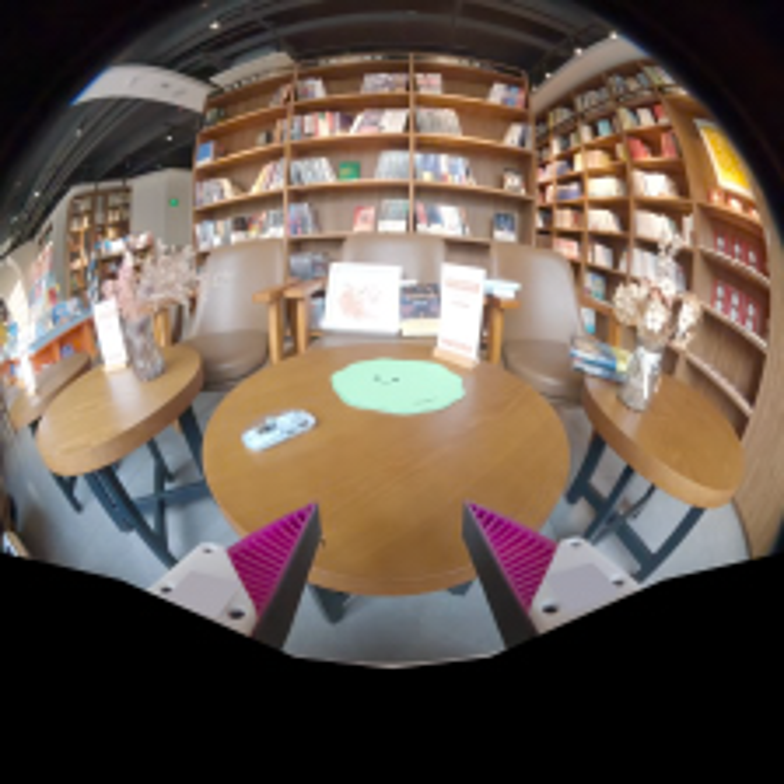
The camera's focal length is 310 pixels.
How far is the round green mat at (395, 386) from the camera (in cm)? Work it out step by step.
True size ≈ 25.5 cm
Edges: (330, 381), (463, 392)
Apparent size = sqrt((463 - 330)^2 + (392 - 381)^2) = 133 px
Distance from the camera = focal length * true size / apparent size = 310 * 25.5 / 133 = 59.4 cm
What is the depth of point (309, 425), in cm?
44.7
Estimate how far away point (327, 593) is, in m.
0.50
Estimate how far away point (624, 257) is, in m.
1.88
